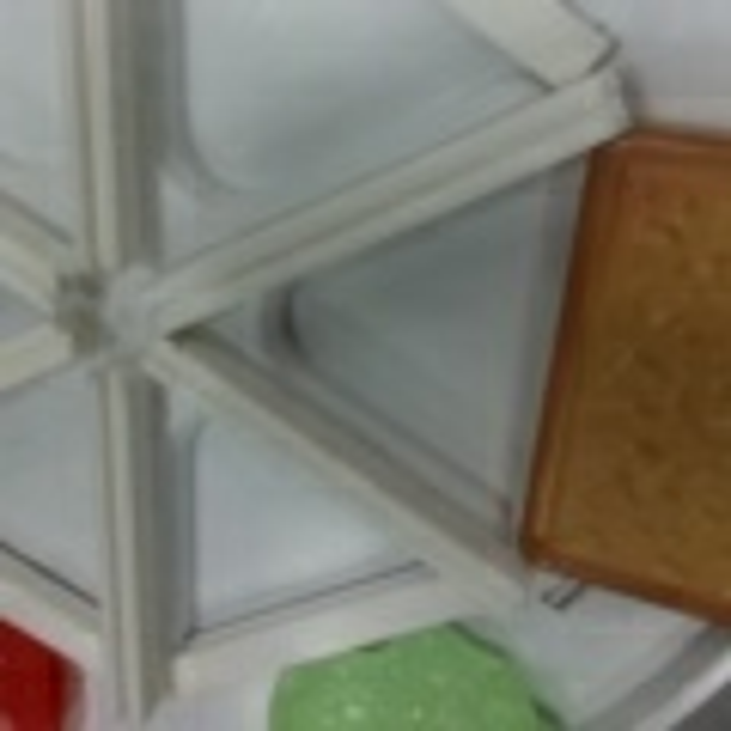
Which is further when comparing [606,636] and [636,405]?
[606,636]

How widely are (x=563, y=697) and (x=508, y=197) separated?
109mm

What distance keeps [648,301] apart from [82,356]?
3.88 inches

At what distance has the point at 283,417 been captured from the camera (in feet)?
0.542

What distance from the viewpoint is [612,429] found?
158 millimetres

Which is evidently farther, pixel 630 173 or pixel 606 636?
pixel 606 636

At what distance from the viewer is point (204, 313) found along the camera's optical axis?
0.520ft

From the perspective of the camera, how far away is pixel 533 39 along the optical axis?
14.2 centimetres

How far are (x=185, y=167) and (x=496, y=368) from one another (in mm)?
66

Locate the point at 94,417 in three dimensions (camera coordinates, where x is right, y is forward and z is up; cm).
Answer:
(-5.5, 16.9, -0.4)

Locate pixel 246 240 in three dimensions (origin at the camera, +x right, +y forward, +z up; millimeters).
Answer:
(-25, 154, 26)

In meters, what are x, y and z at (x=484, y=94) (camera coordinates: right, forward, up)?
(0.014, 0.148, 0.048)

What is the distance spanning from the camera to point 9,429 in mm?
197

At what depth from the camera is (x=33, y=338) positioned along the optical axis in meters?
0.166

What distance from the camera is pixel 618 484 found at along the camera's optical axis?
0.531 feet

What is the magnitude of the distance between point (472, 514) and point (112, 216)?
8.4 centimetres

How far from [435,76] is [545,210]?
29 mm

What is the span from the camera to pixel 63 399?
0.190 metres

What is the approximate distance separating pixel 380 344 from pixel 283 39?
0.056 metres

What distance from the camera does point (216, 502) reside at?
0.197 m

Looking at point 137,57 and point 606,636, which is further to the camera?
point 606,636
